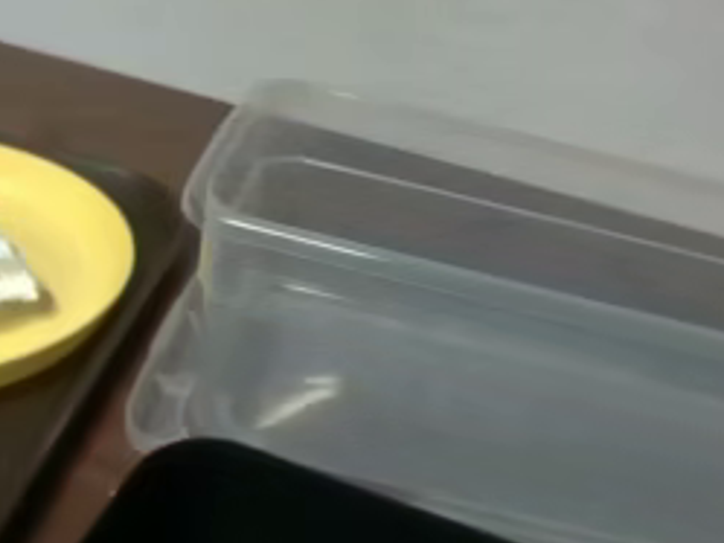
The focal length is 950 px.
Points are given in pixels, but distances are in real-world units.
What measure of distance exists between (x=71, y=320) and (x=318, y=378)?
0.385 feet

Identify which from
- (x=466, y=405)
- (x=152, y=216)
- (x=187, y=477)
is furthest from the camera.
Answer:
(x=152, y=216)

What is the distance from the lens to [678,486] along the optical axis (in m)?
0.318

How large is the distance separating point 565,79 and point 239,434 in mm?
337

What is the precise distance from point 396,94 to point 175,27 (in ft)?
0.478

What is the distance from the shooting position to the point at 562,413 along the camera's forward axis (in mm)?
309

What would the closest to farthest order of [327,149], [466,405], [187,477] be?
[187,477] → [466,405] → [327,149]

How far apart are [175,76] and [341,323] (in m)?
0.364

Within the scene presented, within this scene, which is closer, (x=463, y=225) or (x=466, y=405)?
(x=466, y=405)

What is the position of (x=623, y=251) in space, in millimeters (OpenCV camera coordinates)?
(114, -9, 407)

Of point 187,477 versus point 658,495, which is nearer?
point 187,477

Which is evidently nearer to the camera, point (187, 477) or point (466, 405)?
point (187, 477)

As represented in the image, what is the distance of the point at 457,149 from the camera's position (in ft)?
1.300

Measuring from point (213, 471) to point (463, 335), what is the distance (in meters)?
0.088

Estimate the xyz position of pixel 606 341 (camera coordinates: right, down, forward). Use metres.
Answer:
(0.076, 0.022, 0.290)

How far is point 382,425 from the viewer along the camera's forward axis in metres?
0.323

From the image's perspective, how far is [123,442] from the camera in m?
0.337

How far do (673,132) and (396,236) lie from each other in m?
0.251

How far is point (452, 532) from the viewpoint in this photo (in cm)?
27.7

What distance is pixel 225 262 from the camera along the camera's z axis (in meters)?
0.297

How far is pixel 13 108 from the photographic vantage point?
545 millimetres

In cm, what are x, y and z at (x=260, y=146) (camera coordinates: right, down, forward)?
(-3.9, -4.8, 36.4)

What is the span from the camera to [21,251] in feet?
1.355
